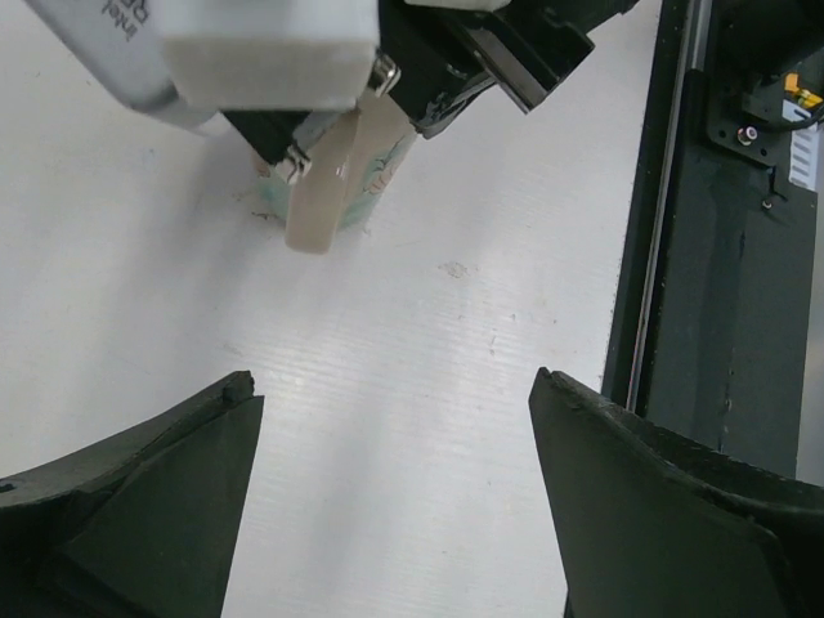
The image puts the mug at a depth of 8 in.
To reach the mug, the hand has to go left.
